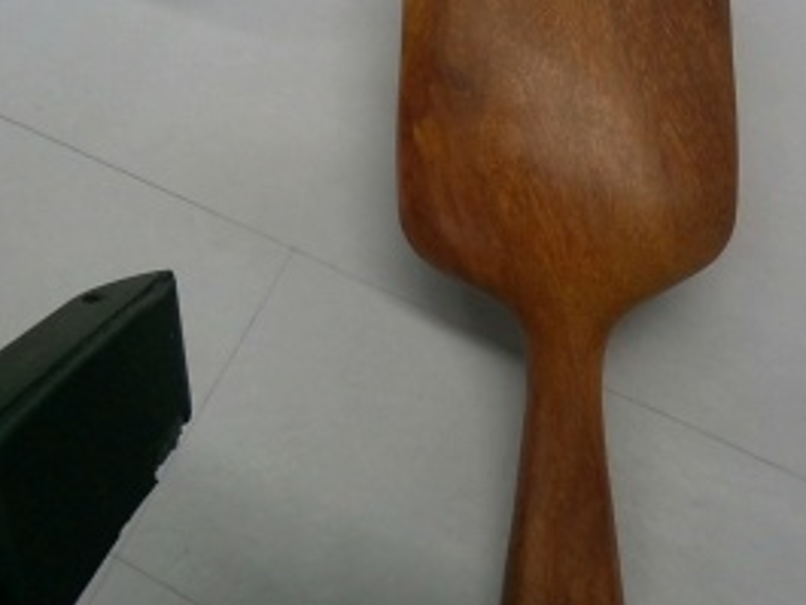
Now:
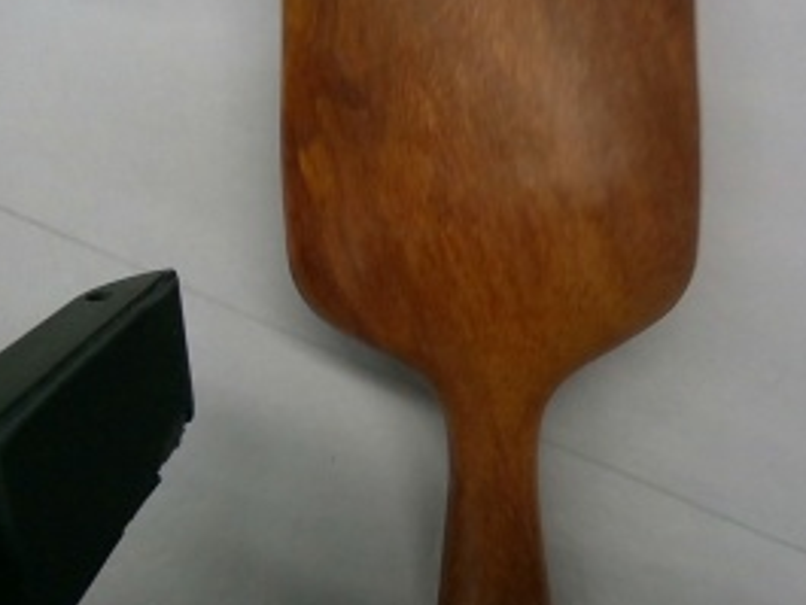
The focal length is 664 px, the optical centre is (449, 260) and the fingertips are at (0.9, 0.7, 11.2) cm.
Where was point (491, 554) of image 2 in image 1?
[563, 457]
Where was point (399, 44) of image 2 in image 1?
[498, 42]
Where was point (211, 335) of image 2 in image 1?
[317, 292]
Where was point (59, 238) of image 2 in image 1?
[198, 210]
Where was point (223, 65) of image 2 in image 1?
[337, 78]
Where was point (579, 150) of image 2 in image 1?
[638, 124]
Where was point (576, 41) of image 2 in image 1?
[636, 42]
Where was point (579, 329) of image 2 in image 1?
[639, 267]
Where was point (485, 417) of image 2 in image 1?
[560, 337]
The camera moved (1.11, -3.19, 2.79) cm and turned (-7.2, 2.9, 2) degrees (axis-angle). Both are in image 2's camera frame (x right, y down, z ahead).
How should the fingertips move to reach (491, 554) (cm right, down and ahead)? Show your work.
Same point in image 1: (563, 457)
Lens distortion: small
Without the rotation = (563, 457) rotated by (7.2, -2.9, -2) degrees = (531, 365)
Parallax in y = 365 - 554 = -189 px
Pixels from centre = 365 - 260 = 105 px
Depth = (focal length * move down - pixels from centre * move ahead) / parallax = (664 * (-3.19) - 105 * 2.79) / (-189) = (-2118.16 - 292.95) / (-189) = -2411.11 / (-189) = 12.8 cm
Right of the camera = (x - centre x) * depth / focal length = (491 - 449) * 12.8 / 664 = 0.8 cm
Down from the camera = (y - centre y) * depth / focal length = (554 - 260) * 12.8 / 664 = 5.7 cm
From the fingertips = (right, down, depth) - fingertips = (0.8, 5.7, 12.8) - (0.9, 0.7, 11.2) = (-0.1, 5.0, 1.6) cm
Between the fingers? no
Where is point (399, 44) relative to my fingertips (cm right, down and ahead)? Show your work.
Same point in image 1: (498, 42)
Lens distortion: small
Without the rotation = (498, 42) rotated by (7.2, -2.9, -2) degrees = (456, -55)
Parallax in y = -55 - 44 = -99 px
Pixels from centre = -55 - 260 = -315 px
Depth = (focal length * move down - pixels from centre * move ahead) / parallax = (664 * (-3.19) - (-315) * 2.79) / (-99) = (-2118.16 - (-878.85)) / (-99) = -1239.31 / (-99) = 12.5 cm
Right of the camera = (x - centre x) * depth / focal length = (399 - 449) * 12.5 / 664 = -0.9 cm
Down from the camera = (y - centre y) * depth / focal length = (44 - 260) * 12.5 / 664 = -4.1 cm
From the fingertips = (right, down, depth) - fingertips = (-0.9, -4.1, 12.5) - (0.9, 0.7, 11.2) = (-1.8, -4.8, 1.3) cm
Between the fingers? no
